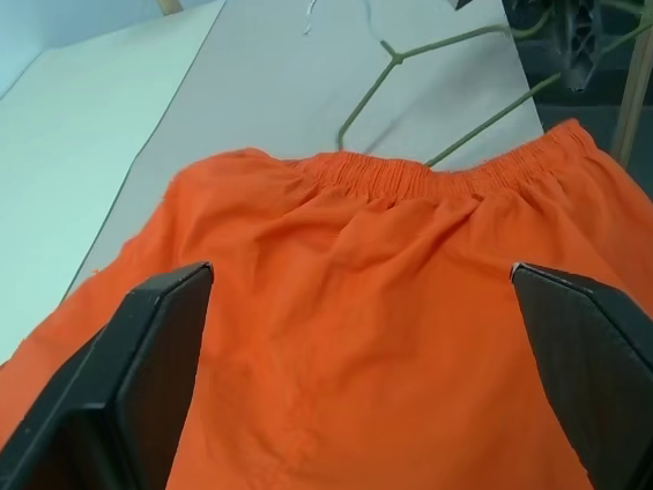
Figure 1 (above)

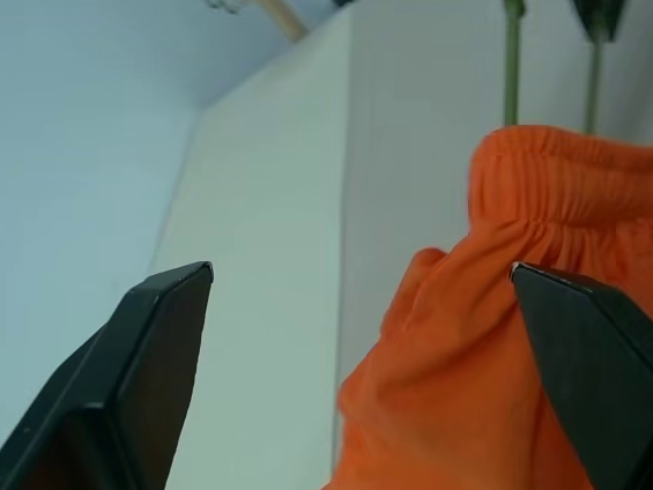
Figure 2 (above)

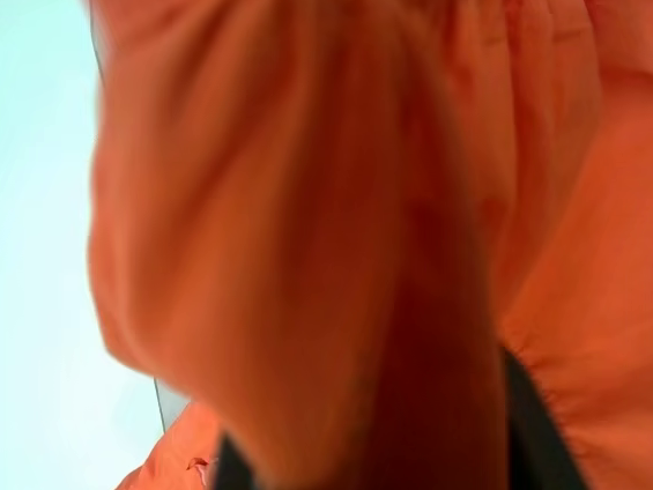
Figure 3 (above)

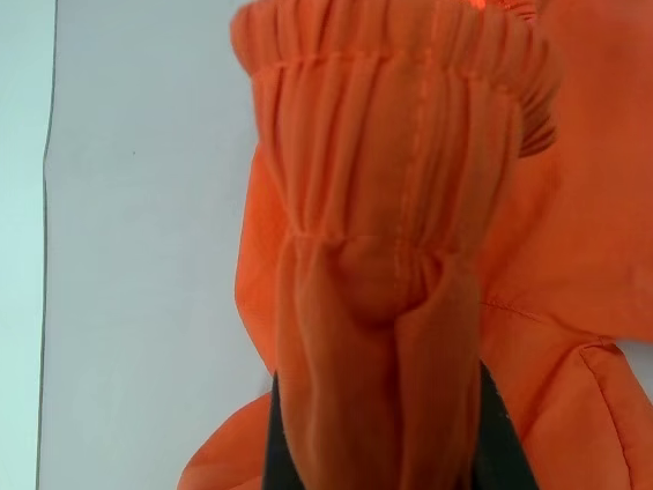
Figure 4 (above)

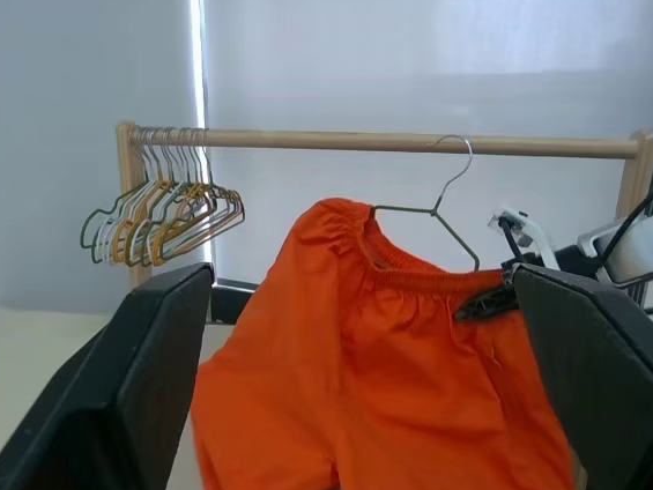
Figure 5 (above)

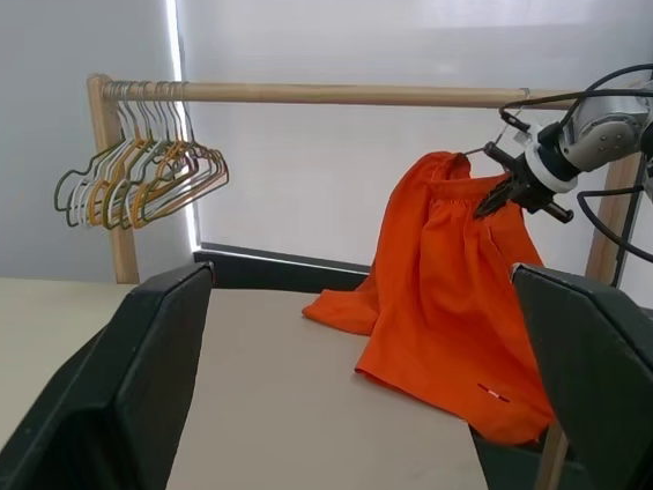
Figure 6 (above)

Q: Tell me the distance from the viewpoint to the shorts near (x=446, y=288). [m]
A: ~0.585 metres
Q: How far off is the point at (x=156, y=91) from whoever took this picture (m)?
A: ~0.679 metres
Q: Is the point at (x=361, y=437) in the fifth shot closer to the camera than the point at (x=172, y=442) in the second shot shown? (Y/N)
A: N
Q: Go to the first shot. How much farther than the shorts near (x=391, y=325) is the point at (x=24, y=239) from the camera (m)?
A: ~0.207 metres
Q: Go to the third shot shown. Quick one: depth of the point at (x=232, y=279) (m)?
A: ~0.085 metres
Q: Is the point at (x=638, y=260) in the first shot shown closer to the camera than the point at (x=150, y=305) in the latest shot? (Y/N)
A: N
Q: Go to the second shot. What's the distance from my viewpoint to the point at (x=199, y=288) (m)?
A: ~0.093 metres
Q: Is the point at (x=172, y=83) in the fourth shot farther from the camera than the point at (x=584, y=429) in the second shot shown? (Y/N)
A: Y
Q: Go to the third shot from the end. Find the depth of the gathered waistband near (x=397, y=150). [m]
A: ~0.068 metres
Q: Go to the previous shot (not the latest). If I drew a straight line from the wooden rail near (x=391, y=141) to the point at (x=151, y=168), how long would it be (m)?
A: ~0.400 metres
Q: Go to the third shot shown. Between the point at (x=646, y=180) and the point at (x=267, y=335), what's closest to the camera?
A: the point at (x=267, y=335)
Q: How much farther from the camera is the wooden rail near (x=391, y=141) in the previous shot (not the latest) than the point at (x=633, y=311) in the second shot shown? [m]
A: 0.607 metres
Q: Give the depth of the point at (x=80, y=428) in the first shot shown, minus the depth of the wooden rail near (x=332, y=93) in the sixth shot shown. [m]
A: -0.598 metres
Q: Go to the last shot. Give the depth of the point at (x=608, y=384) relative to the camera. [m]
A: ~0.073 metres
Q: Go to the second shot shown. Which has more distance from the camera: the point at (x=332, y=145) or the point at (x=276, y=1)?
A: the point at (x=276, y=1)
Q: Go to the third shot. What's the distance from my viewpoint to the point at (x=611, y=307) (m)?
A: ~0.147 metres
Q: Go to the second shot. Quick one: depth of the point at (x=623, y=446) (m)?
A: ~0.069 metres
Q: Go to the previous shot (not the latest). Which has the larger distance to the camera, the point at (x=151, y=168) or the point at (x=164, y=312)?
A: the point at (x=151, y=168)
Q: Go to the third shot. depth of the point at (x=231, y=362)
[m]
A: ~0.080 metres
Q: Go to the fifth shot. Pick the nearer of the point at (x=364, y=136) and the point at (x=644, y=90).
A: the point at (x=364, y=136)
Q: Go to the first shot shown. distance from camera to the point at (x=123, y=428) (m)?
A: ~0.061 metres
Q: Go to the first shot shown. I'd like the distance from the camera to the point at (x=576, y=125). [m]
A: ~0.282 metres
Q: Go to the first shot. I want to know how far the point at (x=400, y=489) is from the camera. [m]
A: ~0.199 metres
